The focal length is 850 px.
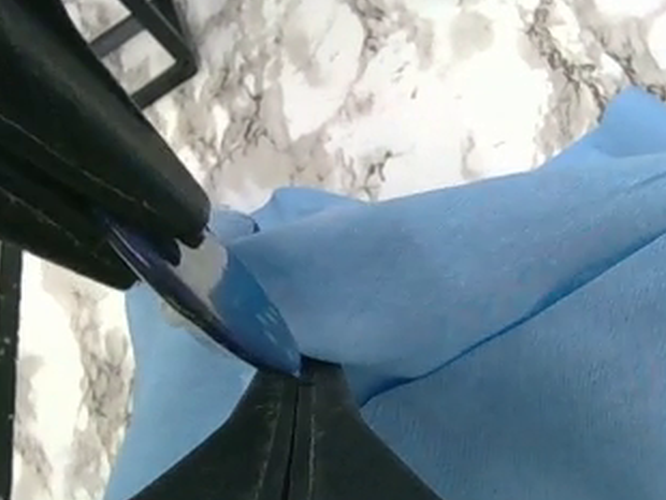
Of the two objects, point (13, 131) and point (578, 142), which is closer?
point (13, 131)

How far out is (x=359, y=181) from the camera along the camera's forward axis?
38.8cm

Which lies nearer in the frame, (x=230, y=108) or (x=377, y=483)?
(x=377, y=483)

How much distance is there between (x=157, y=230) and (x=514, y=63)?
0.31 metres

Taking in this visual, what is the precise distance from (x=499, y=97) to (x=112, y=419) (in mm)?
230

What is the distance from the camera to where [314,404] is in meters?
0.12

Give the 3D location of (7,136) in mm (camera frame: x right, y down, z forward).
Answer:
(-30, -11, 79)

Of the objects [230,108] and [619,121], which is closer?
[619,121]

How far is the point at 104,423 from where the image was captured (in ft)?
1.29

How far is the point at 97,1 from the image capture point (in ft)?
1.81

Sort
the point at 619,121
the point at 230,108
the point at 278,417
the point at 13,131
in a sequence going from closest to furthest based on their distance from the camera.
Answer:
the point at 13,131 → the point at 278,417 → the point at 619,121 → the point at 230,108

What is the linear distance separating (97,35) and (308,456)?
487 millimetres

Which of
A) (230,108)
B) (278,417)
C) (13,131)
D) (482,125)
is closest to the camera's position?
(13,131)

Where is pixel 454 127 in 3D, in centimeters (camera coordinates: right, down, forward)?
(5.4, -5.4, 37.7)

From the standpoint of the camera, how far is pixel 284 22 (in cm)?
45.9

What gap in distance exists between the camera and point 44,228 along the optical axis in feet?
0.29

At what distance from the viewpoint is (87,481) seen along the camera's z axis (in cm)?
38.4

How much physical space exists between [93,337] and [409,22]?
0.727ft

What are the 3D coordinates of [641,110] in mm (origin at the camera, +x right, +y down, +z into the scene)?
(117, -53, 320)

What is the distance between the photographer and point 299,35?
17.68 inches

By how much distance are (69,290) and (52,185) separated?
375mm

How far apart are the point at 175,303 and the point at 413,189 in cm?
28.3

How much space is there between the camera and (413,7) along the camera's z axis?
0.42 metres
